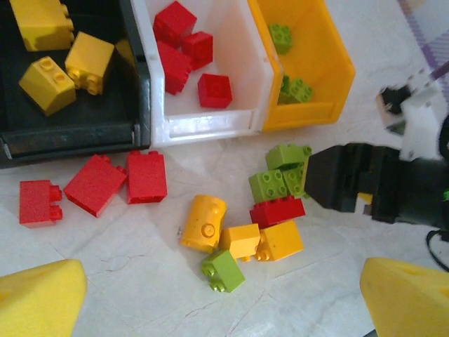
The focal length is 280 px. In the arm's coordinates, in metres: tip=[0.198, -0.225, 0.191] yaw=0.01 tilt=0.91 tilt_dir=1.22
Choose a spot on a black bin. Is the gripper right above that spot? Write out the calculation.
Black bin: at (70, 130)
Spot straight below the gripper: (140, 276)
Gap right in the picture ~ -0.071 m
Gap up in the picture ~ 0.107 m
Picture right, in the arm's axes = (cos(yaw), sin(yaw)) = (cos(0.01), sin(0.01)) = (1.000, 0.010)
Picture up, in the arm's axes = (-sin(yaw), cos(yaw)) = (-0.010, 1.000)
Move = gap right * picture right + gap up * picture up = -0.071 * (1.000, 0.010) + 0.107 * (-0.010, 1.000) = (-0.072, 0.106) m
Goal = tip + move = (0.198, -0.225) + (-0.072, 0.106) = (0.126, -0.119) m
Length of the move = sqrt((-0.072)**2 + 0.106**2) = 0.128 m
Lined up (within 0.02 m)? 0.128 >= 0.02, so no
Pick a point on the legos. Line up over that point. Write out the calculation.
Legos: at (95, 184)
Spot straight below the gripper: (140, 276)
Gap right in the picture ~ -0.047 m
Gap up in the picture ~ 0.069 m
Picture right, in the arm's axes = (cos(yaw), sin(yaw)) = (cos(0.01), sin(0.01)) = (1.000, 0.010)
Picture up, in the arm's axes = (-sin(yaw), cos(yaw)) = (-0.010, 1.000)
Move = gap right * picture right + gap up * picture up = -0.047 * (1.000, 0.010) + 0.069 * (-0.010, 1.000) = (-0.048, 0.069) m
Goal = tip + move = (0.198, -0.225) + (-0.048, 0.069) = (0.150, -0.156) m
Length of the move = sqrt((-0.048)**2 + 0.069**2) = 0.084 m
Lined up before moving (within 0.02 m)? 0.084 >= 0.02, so no
